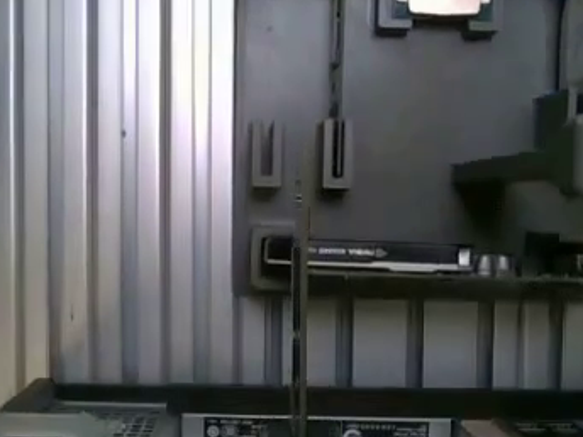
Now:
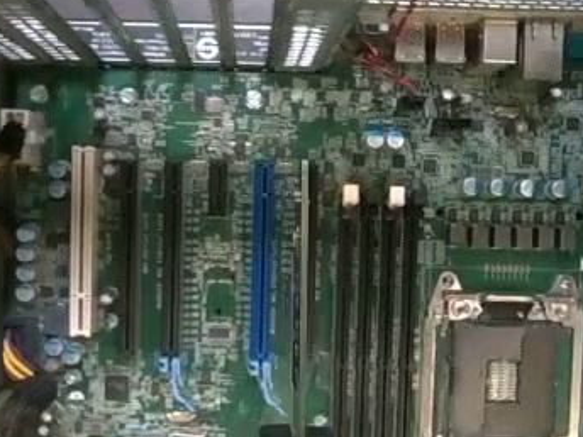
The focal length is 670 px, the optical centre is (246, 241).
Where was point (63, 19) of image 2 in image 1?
out of view
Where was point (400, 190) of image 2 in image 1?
out of view
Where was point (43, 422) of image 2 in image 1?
out of view
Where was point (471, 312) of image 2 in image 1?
out of view
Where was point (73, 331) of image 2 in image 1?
out of view
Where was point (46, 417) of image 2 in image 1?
out of view
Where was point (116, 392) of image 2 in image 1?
out of view
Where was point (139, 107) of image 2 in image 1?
out of view
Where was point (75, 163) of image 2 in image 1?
out of view
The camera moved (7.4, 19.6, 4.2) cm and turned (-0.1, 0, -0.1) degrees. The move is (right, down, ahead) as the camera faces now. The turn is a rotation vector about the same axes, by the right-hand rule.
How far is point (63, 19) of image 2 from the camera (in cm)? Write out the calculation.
Same point in image 1: out of view, so can't triangulate
Depth by eye ≈ 23.6 cm
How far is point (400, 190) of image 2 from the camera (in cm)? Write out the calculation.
Same point in image 1: out of view, so can't triangulate
Depth by eye ≈ 29.5 cm
